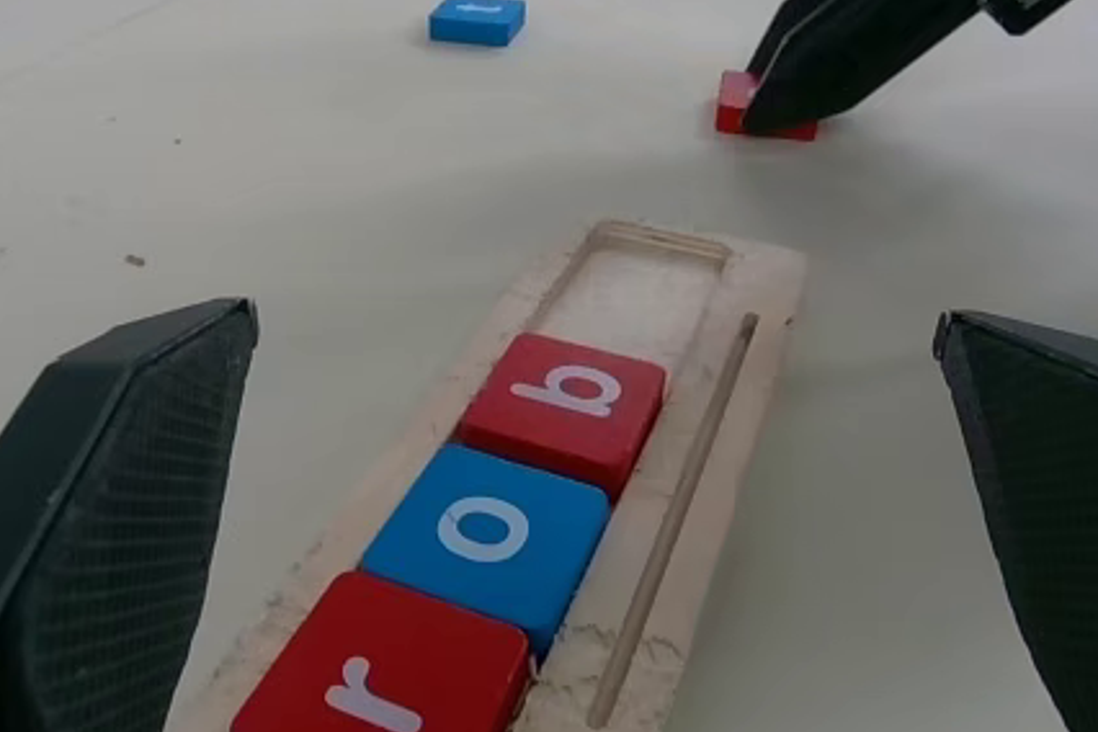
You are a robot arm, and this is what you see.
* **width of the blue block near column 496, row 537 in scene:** 3.0 cm
